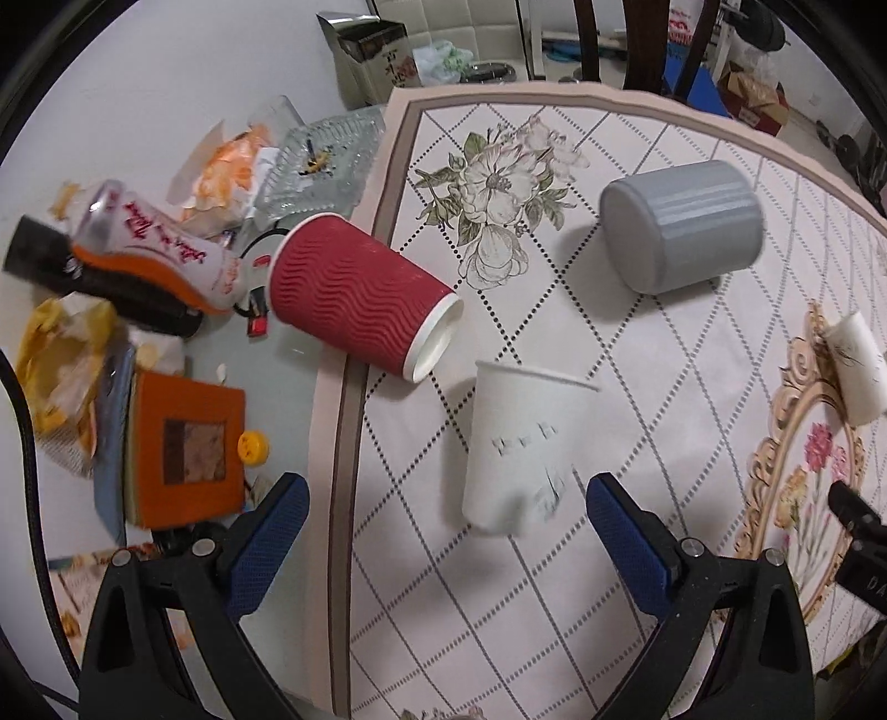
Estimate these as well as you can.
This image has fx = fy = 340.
Q1. How far would I have to move to get from the grey cup at pixel <679, 226> to the white paper cup at pixel <531, 414> in a straight line (metres)? Leave out the unit.
A1. 0.138

Q2. i need the depth for the grey cup at pixel <679, 226>
(in metres) Leave out the unit.
A2. 0.146

Q3. gripper aperture needed for the white paper cup at pixel <531, 414> (metres)? Leave out the unit.
A3. 0.055

Q4. For a two-finger grasp, how wide is the red ribbed cup at pixel <337, 283> (metres)? Leave out the unit.
A4. 0.068

